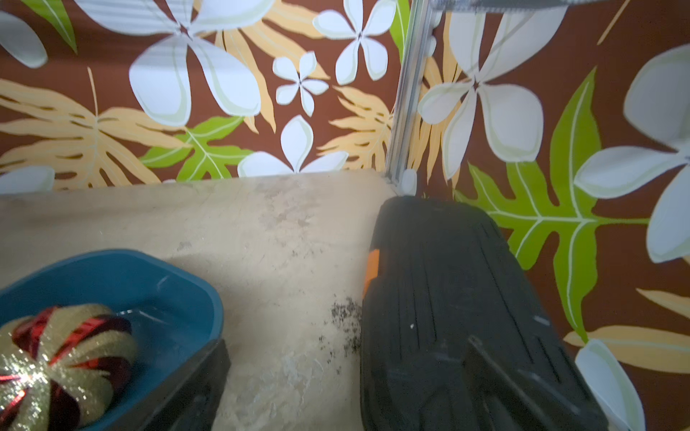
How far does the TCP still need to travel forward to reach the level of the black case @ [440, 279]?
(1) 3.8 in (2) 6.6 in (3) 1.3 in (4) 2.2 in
1
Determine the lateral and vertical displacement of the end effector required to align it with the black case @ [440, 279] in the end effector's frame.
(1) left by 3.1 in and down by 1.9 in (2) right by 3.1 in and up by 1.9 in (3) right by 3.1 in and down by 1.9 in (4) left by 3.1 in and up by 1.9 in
3
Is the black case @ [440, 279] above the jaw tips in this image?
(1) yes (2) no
1
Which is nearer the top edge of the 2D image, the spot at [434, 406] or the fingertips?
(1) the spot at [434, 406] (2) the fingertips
2
